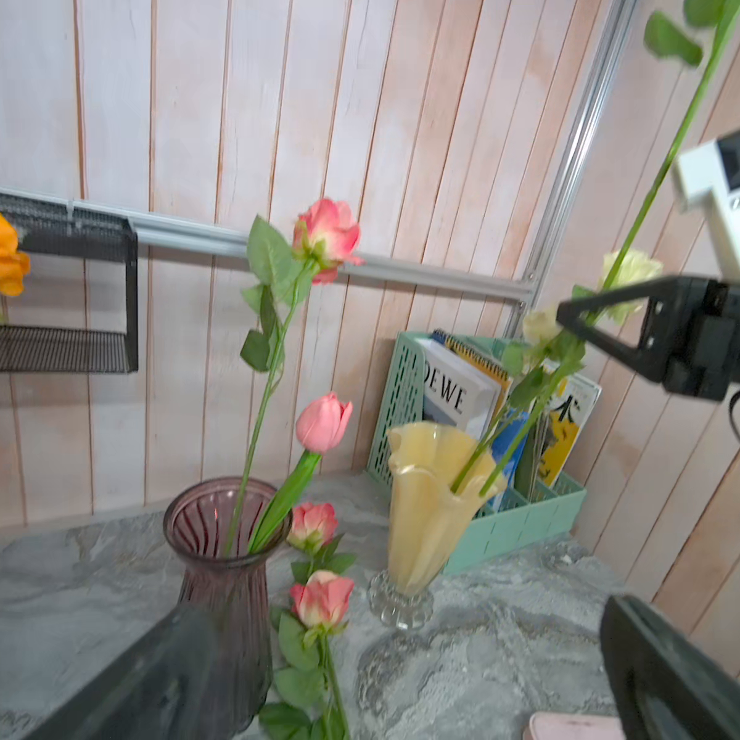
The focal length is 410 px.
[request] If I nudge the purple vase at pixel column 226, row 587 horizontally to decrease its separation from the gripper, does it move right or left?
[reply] right
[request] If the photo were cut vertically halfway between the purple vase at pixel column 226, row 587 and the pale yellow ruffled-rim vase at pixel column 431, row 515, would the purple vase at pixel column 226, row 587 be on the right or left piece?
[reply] left
